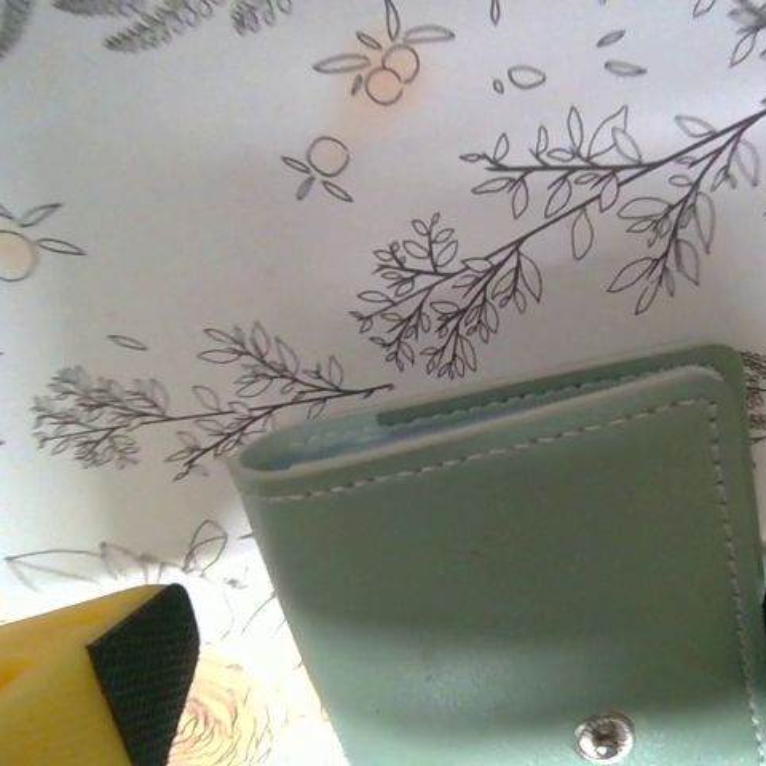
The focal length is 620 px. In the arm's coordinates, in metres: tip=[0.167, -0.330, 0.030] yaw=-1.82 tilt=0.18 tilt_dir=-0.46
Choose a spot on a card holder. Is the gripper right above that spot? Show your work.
Card holder: pixel (522, 544)
Spot straight below the gripper: (475, 611)
Error right in the picture ≈ 0.006 m
Error up in the picture ≈ 0.015 m
Picture right, in the arm's axes = (cos(yaw), sin(yaw)) = (cos(-1.82), sin(-1.82)) = (-0.247, -0.969)
Picture up, in the arm's axes = (-sin(yaw), cos(yaw)) = (0.969, -0.247)
Move = error right × picture right + error up × picture up = 0.006 × (-0.247, -0.969) + 0.015 × (0.969, -0.247) = (0.013, -0.010) m
Target = tip + move = (0.167, -0.330) + (0.013, -0.010) = (0.180, -0.340) m
Distance to move = √(0.013² + (-0.010)²) = 0.016 m
Lined up (within 0.02 m)? 0.016 < 0.02, so yes
